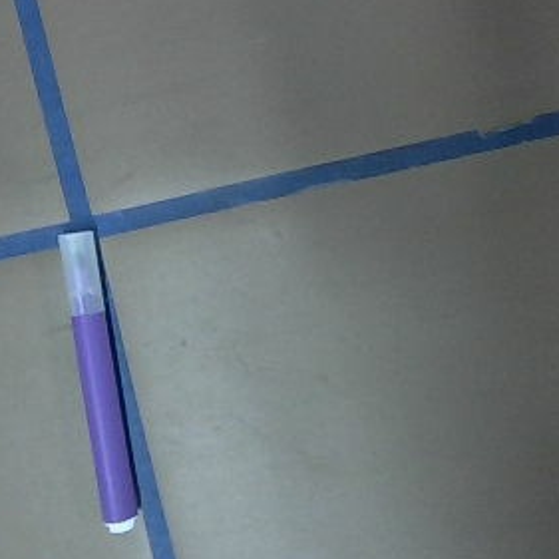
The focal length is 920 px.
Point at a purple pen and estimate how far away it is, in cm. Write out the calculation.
Location: (118, 498)
Opposite edges: (75, 234), (124, 533)
Apparent size = sqrt((124 - 75)^2 + (533 - 234)^2) = 303 px
Physical size ≈ 13.4 cm
Distance = focal length * physical size / apparent size = 920 * 13.4 / 303 = 40.7 cm
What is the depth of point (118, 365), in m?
0.42
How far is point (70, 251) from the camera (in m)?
0.40
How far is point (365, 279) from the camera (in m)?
0.40
